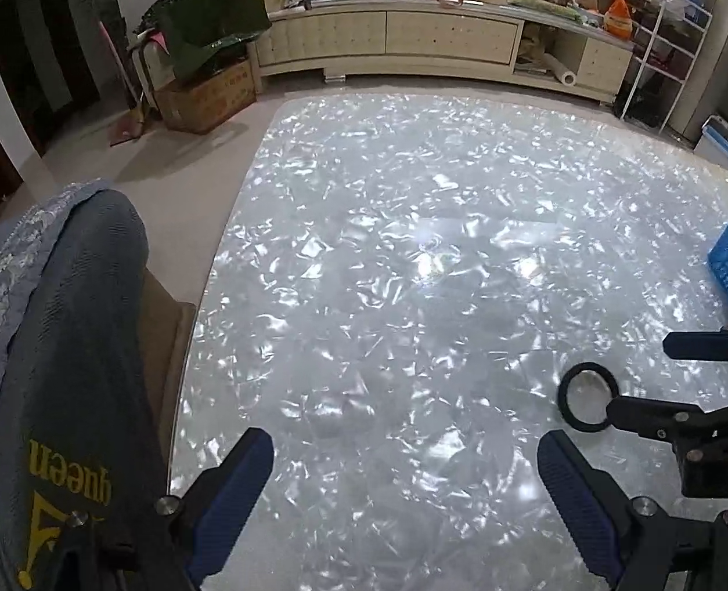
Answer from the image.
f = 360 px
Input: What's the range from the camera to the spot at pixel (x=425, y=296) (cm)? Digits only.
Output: 23.2
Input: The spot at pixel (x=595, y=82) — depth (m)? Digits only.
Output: 1.213
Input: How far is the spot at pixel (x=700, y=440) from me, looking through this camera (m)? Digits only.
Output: 0.084
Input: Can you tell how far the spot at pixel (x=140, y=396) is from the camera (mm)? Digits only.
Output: 415
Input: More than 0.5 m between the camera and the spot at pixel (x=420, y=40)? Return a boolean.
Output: True
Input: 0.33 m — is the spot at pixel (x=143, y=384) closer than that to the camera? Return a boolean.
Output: False
